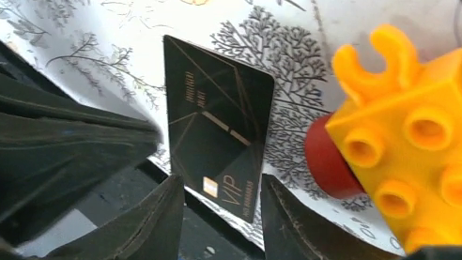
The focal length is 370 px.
### Which piece, right or left, would the yellow brick toy land in if the picture were sliced top to bottom at a point between the yellow brick toy and the dark credit card @ x=219, y=98?
right

### When the dark credit card @ x=219, y=98 is pulled away from the yellow brick toy, which side of the dark credit card @ x=219, y=98 goes last, right or left?
right

